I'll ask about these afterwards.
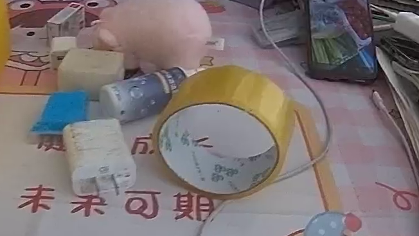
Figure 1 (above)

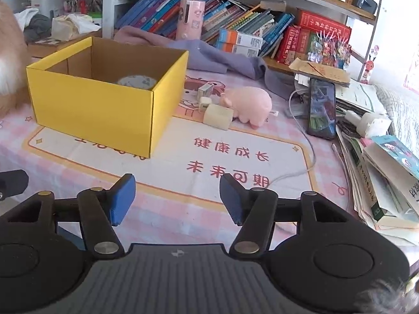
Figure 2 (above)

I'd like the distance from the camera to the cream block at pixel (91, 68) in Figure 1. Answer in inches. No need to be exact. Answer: 16 in
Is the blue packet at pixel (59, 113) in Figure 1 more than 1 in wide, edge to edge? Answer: yep
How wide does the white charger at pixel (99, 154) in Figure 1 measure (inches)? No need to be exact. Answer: 2 in
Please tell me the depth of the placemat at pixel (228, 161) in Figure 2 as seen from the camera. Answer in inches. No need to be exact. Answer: 15 in
